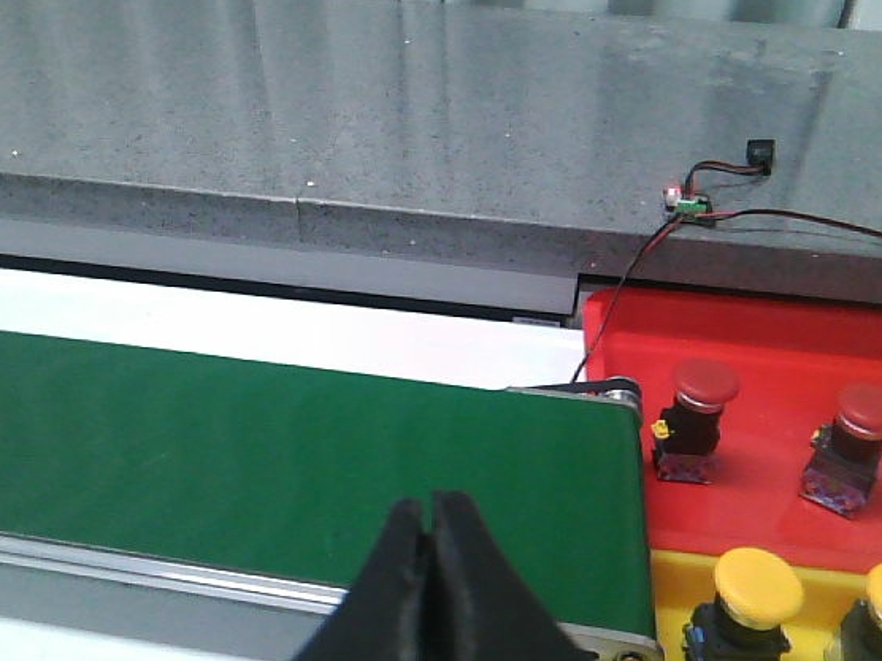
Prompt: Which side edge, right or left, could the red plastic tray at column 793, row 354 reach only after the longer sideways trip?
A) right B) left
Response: B) left

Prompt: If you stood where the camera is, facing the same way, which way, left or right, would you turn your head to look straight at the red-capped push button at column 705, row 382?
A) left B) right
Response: B) right

